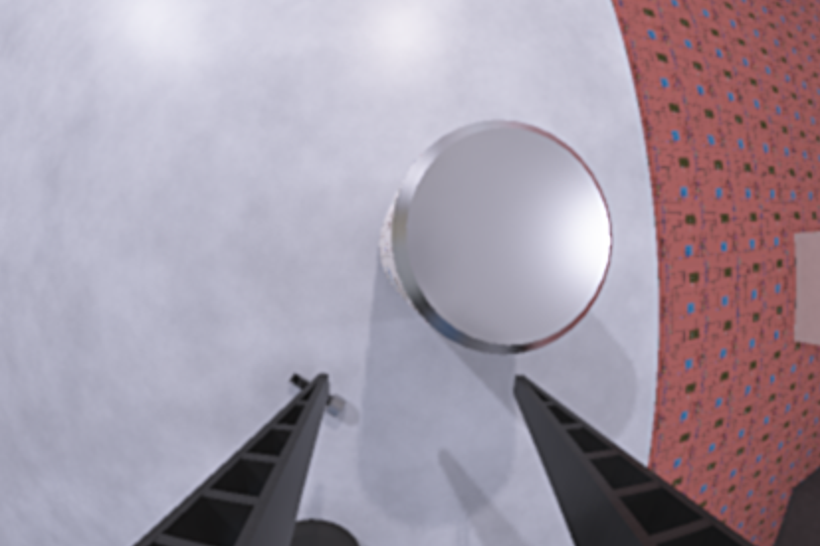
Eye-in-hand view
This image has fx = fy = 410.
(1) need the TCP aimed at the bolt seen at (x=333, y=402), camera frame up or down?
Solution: down
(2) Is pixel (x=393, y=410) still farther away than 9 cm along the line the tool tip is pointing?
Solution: no
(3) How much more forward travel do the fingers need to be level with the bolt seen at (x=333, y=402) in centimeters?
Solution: 5.5 cm
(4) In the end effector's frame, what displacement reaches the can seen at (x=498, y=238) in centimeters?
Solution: 2.0 cm to the right, 5.9 cm up, 2.2 cm back
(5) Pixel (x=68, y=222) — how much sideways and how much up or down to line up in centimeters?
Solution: 22.7 cm to the left, 6.1 cm up
